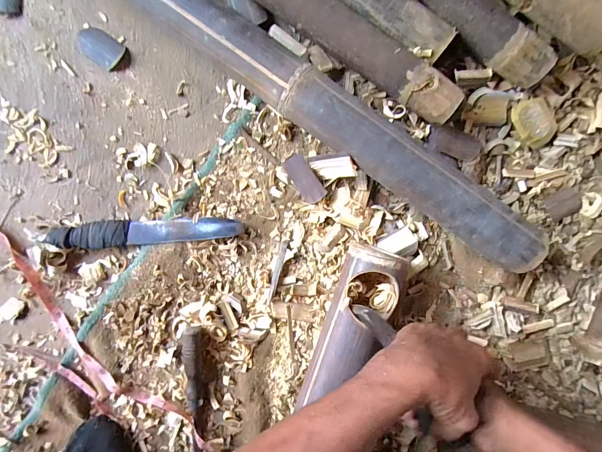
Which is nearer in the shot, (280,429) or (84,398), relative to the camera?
(280,429)

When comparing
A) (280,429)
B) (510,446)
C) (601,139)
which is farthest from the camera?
(601,139)

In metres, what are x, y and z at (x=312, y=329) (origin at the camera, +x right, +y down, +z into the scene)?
(0.016, 0.149, 0.476)

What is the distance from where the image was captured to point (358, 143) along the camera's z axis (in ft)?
1.343

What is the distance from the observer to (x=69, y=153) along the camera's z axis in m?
0.465

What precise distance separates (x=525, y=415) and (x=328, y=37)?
46.6cm

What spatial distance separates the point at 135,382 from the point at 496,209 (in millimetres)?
533

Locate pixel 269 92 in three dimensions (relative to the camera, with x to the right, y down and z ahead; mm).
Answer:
(-39, -165, 415)

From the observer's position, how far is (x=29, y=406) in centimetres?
45.7

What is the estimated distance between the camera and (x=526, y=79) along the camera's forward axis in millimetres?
438

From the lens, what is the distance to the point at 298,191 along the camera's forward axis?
47.7 cm

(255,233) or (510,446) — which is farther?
(255,233)

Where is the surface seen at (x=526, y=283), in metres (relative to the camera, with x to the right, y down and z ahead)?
(0.326, 0.084, 0.476)

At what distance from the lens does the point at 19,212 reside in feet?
1.509

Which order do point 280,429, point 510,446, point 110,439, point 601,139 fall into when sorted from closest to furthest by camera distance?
point 280,429 → point 510,446 → point 110,439 → point 601,139

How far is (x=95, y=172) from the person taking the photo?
1.535ft

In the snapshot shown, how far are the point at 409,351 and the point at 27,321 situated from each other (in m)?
0.504

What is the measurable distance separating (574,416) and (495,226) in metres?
0.342

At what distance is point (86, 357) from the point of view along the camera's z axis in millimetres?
452

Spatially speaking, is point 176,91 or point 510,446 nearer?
point 510,446

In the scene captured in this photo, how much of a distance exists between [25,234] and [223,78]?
34.1 centimetres

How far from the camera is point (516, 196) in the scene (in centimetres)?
47.6

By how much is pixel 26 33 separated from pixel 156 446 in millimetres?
594
